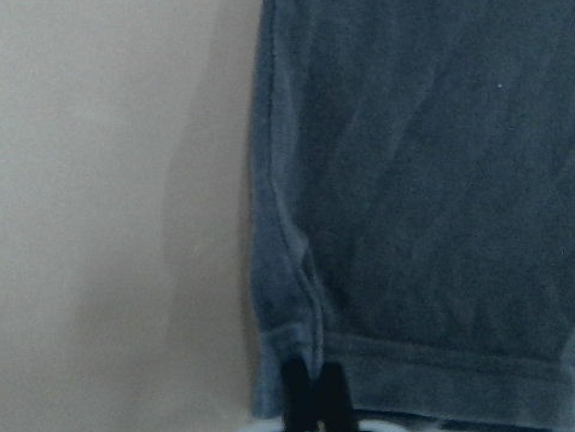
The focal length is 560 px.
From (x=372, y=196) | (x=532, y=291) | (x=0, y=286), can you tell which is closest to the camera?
(x=0, y=286)

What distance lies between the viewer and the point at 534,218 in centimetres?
20.1

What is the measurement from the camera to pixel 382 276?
6.72 inches

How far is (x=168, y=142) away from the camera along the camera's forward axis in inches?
5.81

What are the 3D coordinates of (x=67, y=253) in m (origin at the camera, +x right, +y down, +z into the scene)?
(-0.053, 0.009, 0.133)

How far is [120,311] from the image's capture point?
0.451 ft

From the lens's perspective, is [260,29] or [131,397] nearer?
[131,397]

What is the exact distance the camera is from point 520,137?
20.1 cm

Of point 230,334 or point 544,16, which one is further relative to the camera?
point 544,16

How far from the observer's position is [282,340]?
0.15 meters

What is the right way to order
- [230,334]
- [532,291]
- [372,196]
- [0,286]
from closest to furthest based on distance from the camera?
[0,286] → [230,334] → [372,196] → [532,291]

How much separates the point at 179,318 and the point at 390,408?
2.74 inches

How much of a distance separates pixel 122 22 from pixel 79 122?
3.0cm

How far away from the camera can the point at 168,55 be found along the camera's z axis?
150 mm

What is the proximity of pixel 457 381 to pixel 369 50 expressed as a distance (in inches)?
4.19

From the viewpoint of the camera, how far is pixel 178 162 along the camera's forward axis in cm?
14.8

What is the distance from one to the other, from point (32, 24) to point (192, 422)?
0.11 meters

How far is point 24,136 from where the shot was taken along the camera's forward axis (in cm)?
13.2

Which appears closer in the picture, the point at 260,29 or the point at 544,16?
the point at 260,29

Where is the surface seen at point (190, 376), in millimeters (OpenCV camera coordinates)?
(-25, 41, 144)

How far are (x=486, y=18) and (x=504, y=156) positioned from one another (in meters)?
0.05

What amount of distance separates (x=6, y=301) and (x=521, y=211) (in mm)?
164

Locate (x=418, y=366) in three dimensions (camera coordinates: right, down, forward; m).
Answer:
(0.039, 0.045, 0.173)
